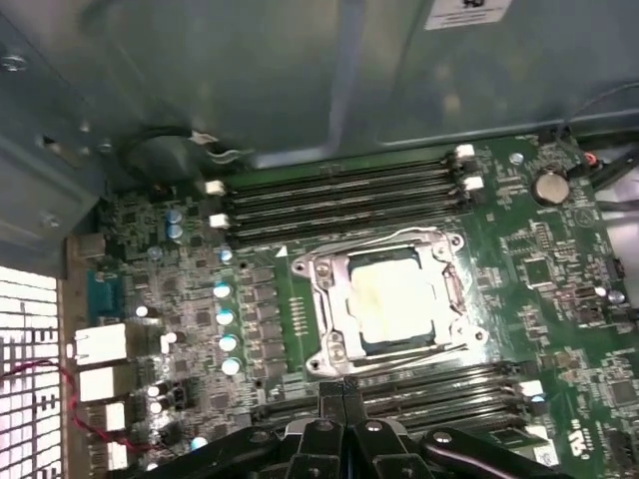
Relative to the camera, the surface at 262,145 sits at a depth of 223 millimeters.
The camera is separated from the surface at 399,440 by 103 millimeters.
Relative to the camera, the surface at 439,413 sits at a depth of 212 millimeters.
The depth of the surface at 481,409 is 212 millimeters.
